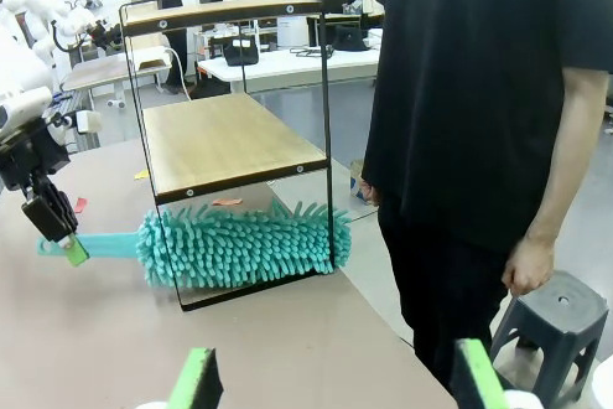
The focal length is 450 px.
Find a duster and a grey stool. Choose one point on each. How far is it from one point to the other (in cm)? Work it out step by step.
Duster: at (244, 247), depth ≈ 55.8 cm
Grey stool: at (560, 312), depth ≈ 105.4 cm
Gap in the image plane ≈ 78.0 cm
Depth gap = 105.4 - 55.8 = 49.6 cm
Total distance = sqrt(gap in the image plane^2 + depth gap^2) = sqrt(78.0^2 + 49.6^2) = 92.4 cm
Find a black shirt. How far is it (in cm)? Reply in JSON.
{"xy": [486, 73], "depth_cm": 52.9}
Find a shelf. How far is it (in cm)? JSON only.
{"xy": [227, 139], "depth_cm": 60.3}
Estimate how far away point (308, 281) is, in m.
0.583
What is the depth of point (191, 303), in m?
0.550
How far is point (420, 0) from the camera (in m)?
0.595
